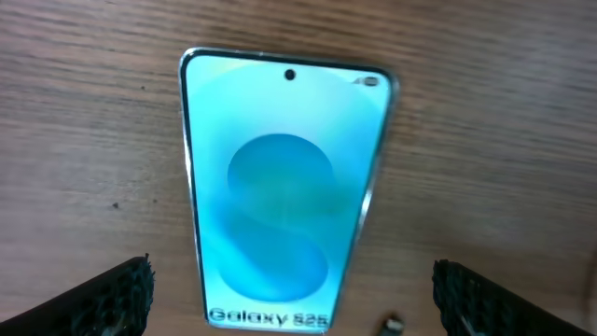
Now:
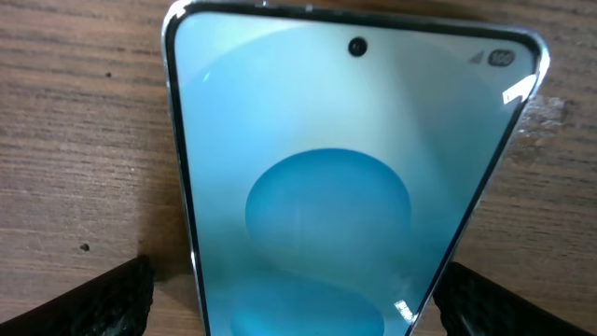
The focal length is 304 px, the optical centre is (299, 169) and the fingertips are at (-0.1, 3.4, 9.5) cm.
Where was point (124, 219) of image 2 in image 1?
[144, 185]
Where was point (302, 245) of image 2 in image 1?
[266, 197]
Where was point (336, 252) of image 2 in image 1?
[288, 204]
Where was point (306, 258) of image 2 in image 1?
[268, 209]
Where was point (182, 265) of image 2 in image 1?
[184, 218]
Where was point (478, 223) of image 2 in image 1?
[387, 188]
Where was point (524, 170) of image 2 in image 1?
[409, 151]
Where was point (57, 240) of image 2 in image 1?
[97, 199]
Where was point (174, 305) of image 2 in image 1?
[177, 252]
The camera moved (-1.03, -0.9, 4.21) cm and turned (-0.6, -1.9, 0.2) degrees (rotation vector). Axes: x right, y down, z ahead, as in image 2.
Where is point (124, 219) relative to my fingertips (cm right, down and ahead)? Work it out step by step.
Match in image 1: (144, 185)
Lens distortion: small
Without the rotation = (144, 185) rotated by (0.6, 1.9, -0.2) degrees = (157, 182)
Shift in y = 182 - 219 = -37 px
Pixels from centre = 182 - 169 = 13 px
Depth = (focal length * move down - pixels from centre * move ahead) / shift = (304 * (-0.9) - 13 * 4.21) / (-37) = (-273.6 - 54.73) / (-37) = -328.33 / (-37) = 8.9 cm
Right of the camera = (x - centre x) * depth / focal length = (124 - 299) * 8.9 / 304 = -5.1 cm
Down from the camera = (y - centre y) * depth / focal length = (219 - 169) * 8.9 / 304 = 1.5 cm
From the fingertips = (right, down, depth) - fingertips = (-5.1, 1.5, 8.9) - (-0.1, 3.4, 9.5) = (-5.0, -1.9, -0.6) cm
If I closed now, would that point be between the fingertips? no
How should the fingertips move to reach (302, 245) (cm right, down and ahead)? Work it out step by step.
Match in image 1: (266, 197)
Lens distortion: small
Without the rotation = (266, 197) rotated by (0.6, 1.9, -0.2) degrees = (276, 194)
Shift in y = 194 - 245 = -51 px
Pixels from centre = 194 - 169 = 25 px
Depth = (focal length * move down - pixels from centre * move ahead) / shift = (304 * (-0.9) - 25 * 4.21) / (-51) = (-273.6 - 105.25) / (-51) = -378.85 / (-51) = 7.4 cm
Right of the camera = (x - centre x) * depth / focal length = (302 - 299) * 7.4 / 304 = 0.1 cm
Down from the camera = (y - centre y) * depth / focal length = (245 - 169) * 7.4 / 304 = 1.8 cm
From the fingertips = (right, down, depth) - fingertips = (0.1, 1.8, 7.4) - (-0.1, 3.4, 9.5) = (0.2, -1.6, -2.1) cm
If I closed now, would that point be between the fingertips? no
